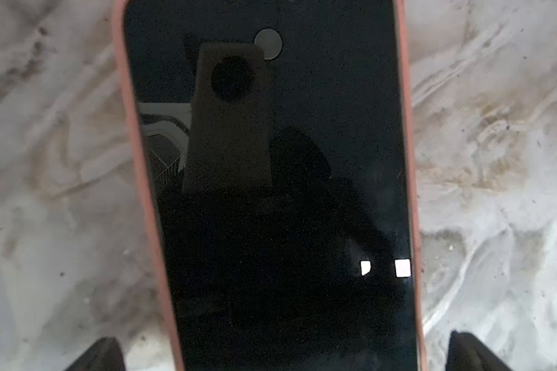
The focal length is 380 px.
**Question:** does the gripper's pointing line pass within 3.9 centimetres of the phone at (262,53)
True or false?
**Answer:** False.

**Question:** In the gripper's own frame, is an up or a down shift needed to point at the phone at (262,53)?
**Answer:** Up.

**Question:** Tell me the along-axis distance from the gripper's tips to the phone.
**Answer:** Roughly 3.6 centimetres.

